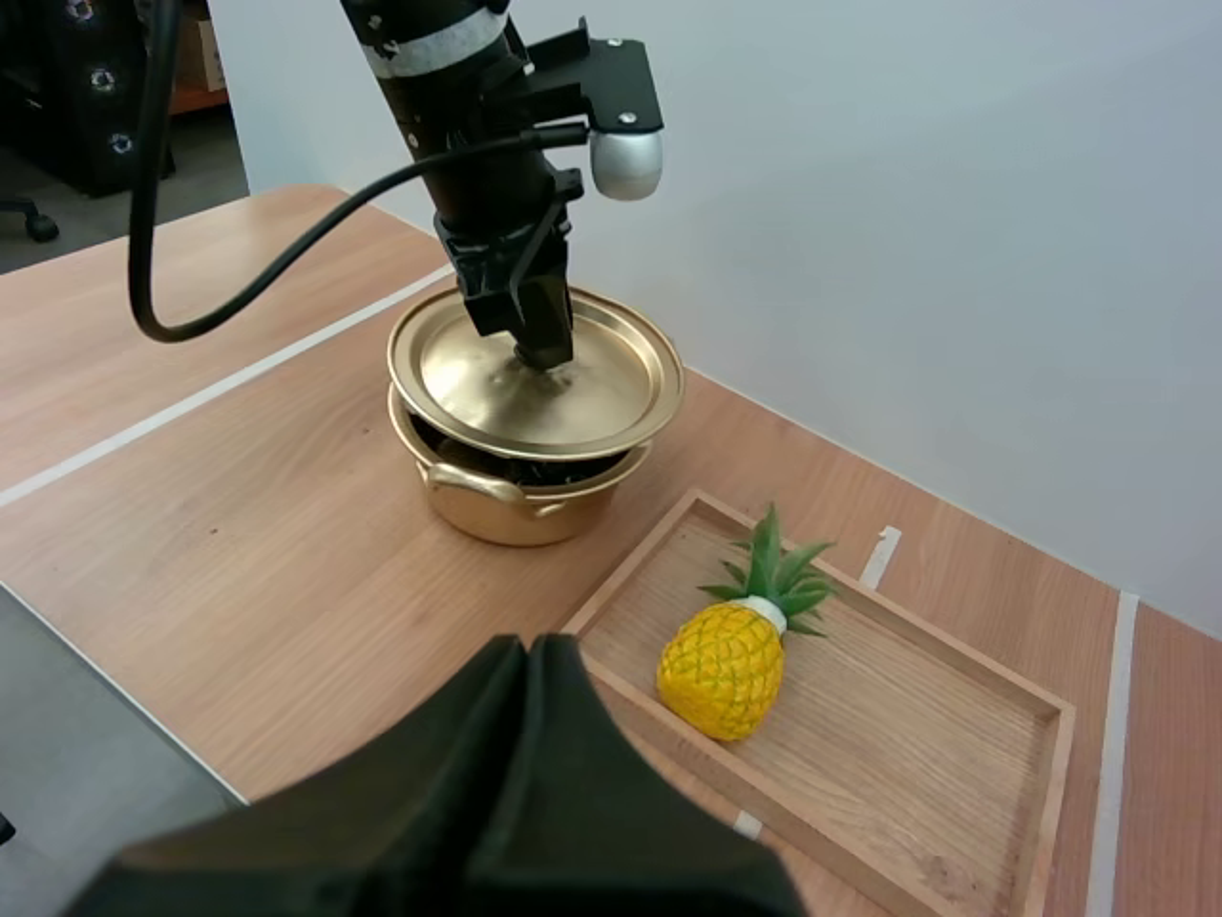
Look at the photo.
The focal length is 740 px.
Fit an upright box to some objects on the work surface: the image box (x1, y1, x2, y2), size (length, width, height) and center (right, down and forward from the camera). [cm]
1. gold metal pot: [388, 384, 649, 546], [13.9, 4.5, 9.0], [-5.5, 3.3, 42.4] cm

